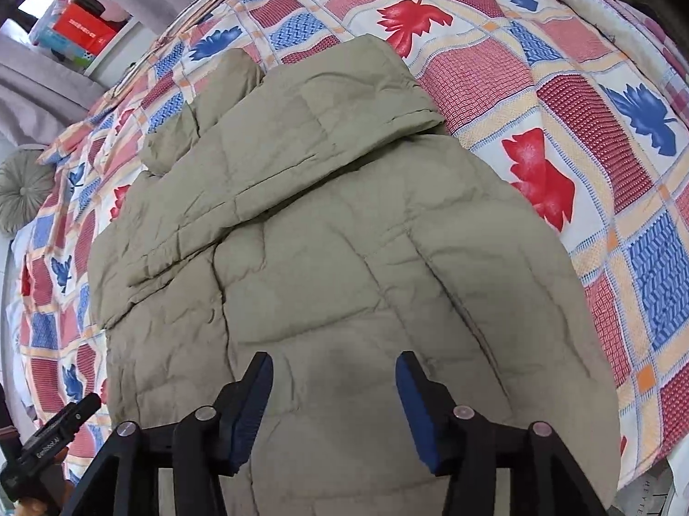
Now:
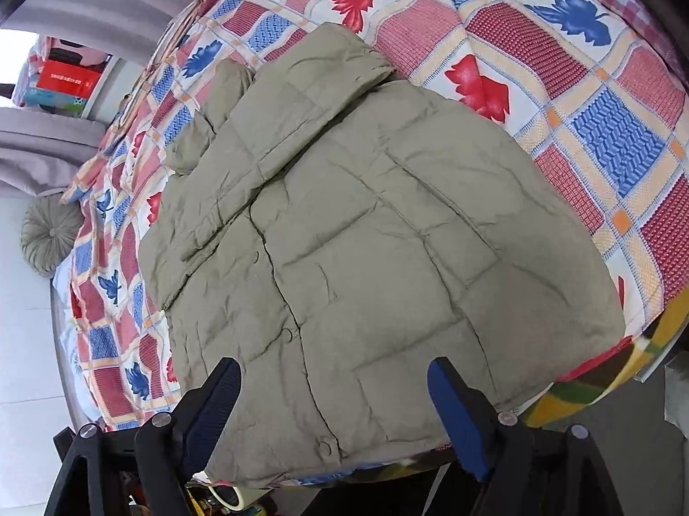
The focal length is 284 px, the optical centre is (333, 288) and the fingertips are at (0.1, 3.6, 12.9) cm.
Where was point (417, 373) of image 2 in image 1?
out of view
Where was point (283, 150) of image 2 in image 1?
[272, 190]
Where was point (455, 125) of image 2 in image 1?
[508, 223]
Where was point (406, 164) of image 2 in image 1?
[431, 260]
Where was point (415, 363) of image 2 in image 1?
[384, 509]
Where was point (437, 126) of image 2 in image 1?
[484, 217]
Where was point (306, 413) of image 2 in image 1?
out of view
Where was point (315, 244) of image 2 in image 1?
[286, 331]
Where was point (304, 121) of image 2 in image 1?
[308, 157]
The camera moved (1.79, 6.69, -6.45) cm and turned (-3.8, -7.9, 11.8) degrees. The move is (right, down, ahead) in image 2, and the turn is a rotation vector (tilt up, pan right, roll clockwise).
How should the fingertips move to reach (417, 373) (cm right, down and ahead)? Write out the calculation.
Match in image 1: out of view, so can't triangulate
Estimated depth ~ 20.5 cm
Right of the camera ~ 6.5 cm
Down from the camera ~ 6.5 cm
Offset = (right, down, depth) - fingertips = (6.5, 6.5, 20.5) - (0.1, 3.6, 12.9) = (6.4, 2.9, 7.6) cm
Between the fingers? no
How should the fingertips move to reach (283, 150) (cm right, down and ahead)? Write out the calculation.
Match in image 1: (272, 190)
Lens distortion: too large to triangulate
Estimated depth ~ 29.2 cm
Right of the camera ~ -5.6 cm
Down from the camera ~ -15.7 cm
Offset = (right, down, depth) - fingertips = (-5.6, -15.7, 29.2) - (0.1, 3.6, 12.9) = (-5.7, -19.3, 16.3) cm
Between the fingers? no
